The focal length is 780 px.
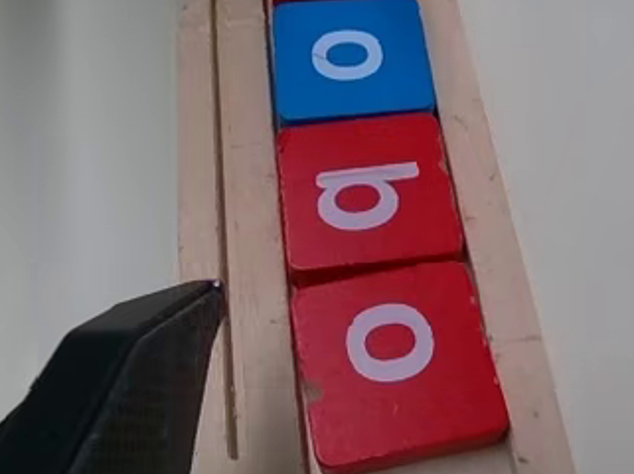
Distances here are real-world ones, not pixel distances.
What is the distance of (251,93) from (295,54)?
11mm

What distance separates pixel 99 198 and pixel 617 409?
10.0cm

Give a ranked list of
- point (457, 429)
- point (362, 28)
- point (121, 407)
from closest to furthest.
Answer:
1. point (121, 407)
2. point (457, 429)
3. point (362, 28)

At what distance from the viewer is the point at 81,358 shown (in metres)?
0.07

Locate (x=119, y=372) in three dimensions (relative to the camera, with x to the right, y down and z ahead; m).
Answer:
(-0.018, 0.012, 0.073)

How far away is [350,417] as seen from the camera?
0.12m

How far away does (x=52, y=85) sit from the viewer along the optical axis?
166 millimetres

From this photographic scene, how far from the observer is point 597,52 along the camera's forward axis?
159mm

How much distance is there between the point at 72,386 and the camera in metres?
0.07

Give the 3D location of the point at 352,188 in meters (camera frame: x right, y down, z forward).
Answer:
(0.006, -0.008, 0.136)

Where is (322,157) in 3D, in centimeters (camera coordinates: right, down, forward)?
(0.1, -1.4, 13.9)

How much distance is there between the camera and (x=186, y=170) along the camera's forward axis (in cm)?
14.6

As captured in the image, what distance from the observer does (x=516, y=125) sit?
151mm

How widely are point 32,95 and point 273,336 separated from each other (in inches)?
3.04

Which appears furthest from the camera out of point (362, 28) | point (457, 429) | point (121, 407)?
point (362, 28)

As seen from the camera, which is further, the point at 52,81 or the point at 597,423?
the point at 52,81

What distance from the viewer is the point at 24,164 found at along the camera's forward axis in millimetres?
156

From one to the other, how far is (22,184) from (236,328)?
5.5cm

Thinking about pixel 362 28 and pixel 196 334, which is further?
pixel 362 28

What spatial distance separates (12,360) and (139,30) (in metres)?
0.07

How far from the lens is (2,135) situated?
16.1cm

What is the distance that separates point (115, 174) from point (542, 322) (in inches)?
3.32
